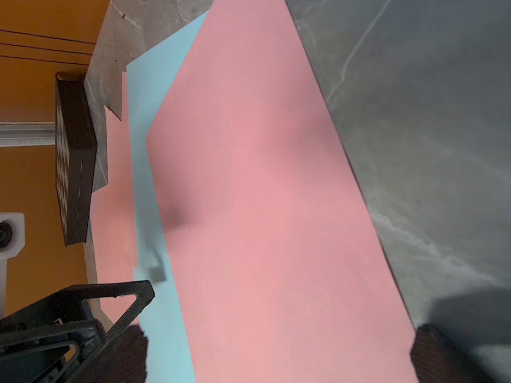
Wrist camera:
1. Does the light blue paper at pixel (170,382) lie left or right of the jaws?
The answer is left.
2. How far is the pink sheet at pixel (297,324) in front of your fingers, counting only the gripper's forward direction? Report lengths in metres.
Close to 0.038 metres.
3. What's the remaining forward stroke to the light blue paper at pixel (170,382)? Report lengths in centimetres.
Roughly 11.8 centimetres.
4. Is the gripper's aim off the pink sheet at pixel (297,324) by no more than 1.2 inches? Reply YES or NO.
NO
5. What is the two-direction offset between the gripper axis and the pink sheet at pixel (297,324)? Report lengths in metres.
The alignment correction needed for the pink sheet at pixel (297,324) in the gripper's frame is 0.007 metres to the right and 0.042 metres down.
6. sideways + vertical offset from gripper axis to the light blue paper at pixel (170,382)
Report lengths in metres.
Go 0.111 metres to the left and 0.225 metres down.
